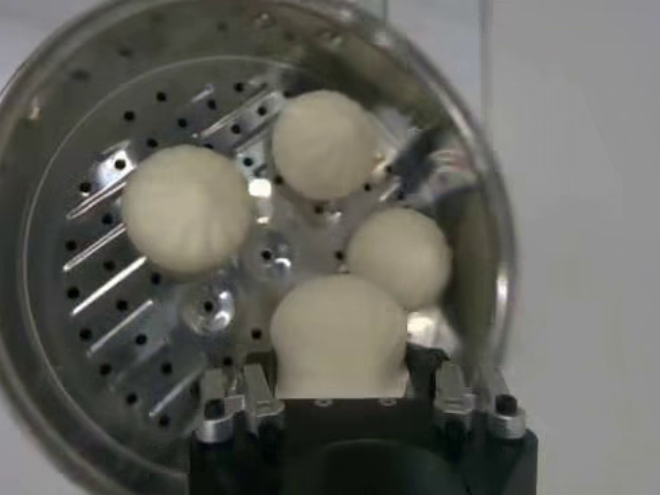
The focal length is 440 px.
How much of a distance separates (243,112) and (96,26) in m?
0.112

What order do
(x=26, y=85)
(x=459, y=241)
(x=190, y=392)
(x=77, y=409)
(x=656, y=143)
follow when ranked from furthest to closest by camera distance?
(x=656, y=143) > (x=459, y=241) > (x=190, y=392) > (x=77, y=409) > (x=26, y=85)

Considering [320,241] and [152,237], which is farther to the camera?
[320,241]

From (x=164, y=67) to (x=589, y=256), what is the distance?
412 mm

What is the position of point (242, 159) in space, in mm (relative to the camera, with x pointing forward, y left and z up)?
(309, 61, 61)

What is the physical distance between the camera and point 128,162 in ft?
0.916

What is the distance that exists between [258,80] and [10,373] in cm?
23.9

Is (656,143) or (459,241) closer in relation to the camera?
(459,241)

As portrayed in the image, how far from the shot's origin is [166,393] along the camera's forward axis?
261 mm

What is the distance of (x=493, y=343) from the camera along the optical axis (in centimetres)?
27.0

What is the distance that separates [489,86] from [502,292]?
1.367 ft

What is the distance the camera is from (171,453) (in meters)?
0.254

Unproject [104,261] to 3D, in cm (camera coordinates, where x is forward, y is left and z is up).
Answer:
(26.2, 13.5, -0.8)

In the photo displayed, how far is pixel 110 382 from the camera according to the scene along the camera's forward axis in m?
0.249

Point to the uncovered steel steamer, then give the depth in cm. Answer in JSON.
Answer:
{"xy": [19, 174], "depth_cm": 22.3}

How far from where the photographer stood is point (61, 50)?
0.212 meters

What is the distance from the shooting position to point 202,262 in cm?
24.5

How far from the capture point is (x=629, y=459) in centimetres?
37.0
